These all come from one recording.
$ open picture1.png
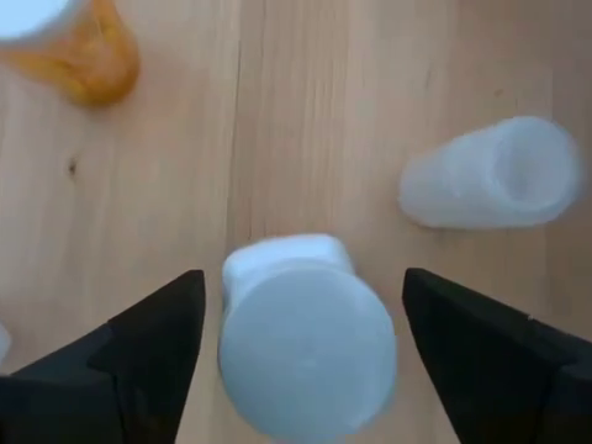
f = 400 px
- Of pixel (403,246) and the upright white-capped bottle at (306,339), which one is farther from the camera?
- pixel (403,246)
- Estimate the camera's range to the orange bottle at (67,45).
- 11.3 centimetres
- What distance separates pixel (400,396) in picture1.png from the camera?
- 17.2 centimetres
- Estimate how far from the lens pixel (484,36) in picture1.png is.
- 18.1 centimetres
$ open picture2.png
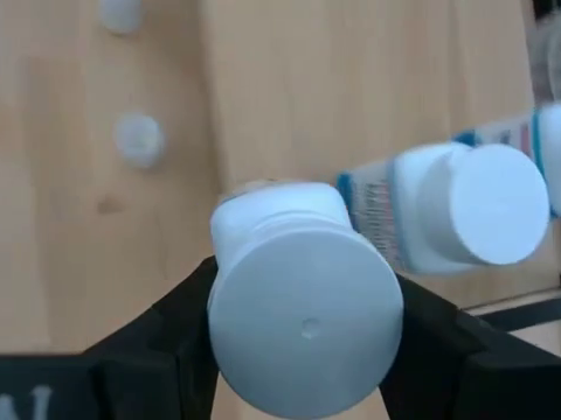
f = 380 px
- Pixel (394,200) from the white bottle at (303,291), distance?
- 8.3 centimetres
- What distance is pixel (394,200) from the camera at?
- 14.4 centimetres
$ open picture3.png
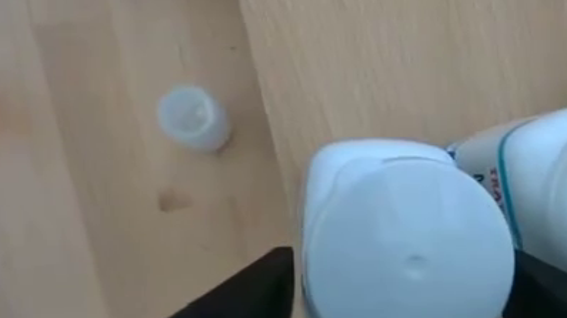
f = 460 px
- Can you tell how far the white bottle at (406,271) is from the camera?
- 8.0 centimetres
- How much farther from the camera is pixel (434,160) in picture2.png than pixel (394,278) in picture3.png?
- 5.2 centimetres
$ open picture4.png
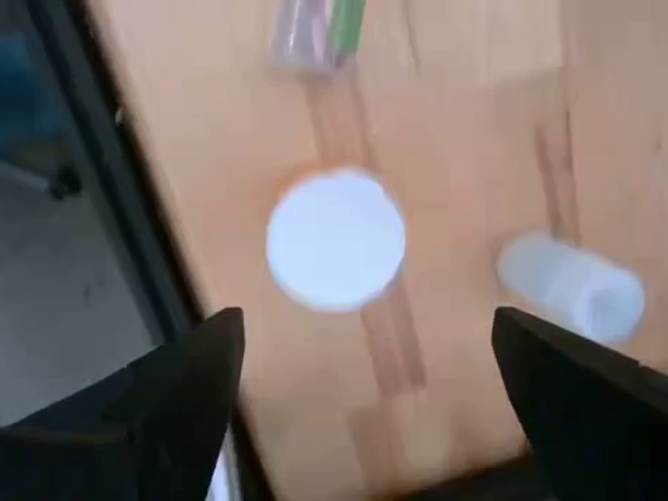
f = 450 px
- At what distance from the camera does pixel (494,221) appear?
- 22.2 centimetres
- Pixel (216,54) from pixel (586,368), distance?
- 17.6 centimetres
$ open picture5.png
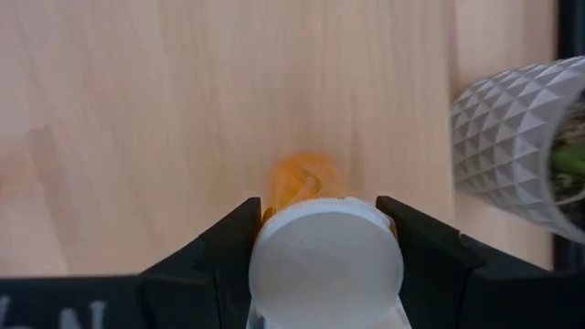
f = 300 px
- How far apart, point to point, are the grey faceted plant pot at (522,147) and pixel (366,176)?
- 12.3 centimetres
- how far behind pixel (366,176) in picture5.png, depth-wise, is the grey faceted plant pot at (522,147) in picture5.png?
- 4.2 centimetres
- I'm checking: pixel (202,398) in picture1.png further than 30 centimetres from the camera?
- no
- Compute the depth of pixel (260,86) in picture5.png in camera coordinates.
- 14.3 centimetres
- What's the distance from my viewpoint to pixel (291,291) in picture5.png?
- 8.3 centimetres
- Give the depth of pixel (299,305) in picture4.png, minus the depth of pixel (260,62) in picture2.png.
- 3.2 centimetres
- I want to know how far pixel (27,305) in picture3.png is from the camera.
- 30.7 centimetres
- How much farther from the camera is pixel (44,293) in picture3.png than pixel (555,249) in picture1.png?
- 12.6 centimetres
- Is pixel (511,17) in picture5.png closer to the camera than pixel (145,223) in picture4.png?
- no
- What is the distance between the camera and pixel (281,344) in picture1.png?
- 8.2 centimetres
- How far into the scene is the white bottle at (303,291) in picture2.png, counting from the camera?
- 7.2 centimetres
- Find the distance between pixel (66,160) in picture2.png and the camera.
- 29.2 centimetres
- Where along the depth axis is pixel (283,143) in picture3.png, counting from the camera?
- 16.5 centimetres
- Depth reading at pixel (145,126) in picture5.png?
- 14.4 centimetres
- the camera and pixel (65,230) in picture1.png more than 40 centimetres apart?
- no
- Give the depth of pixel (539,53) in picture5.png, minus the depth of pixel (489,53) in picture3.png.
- 12.8 centimetres
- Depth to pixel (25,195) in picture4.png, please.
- 66.1 centimetres
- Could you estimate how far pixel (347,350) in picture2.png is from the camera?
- 7.4 centimetres
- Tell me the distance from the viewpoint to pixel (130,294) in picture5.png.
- 3.5 centimetres
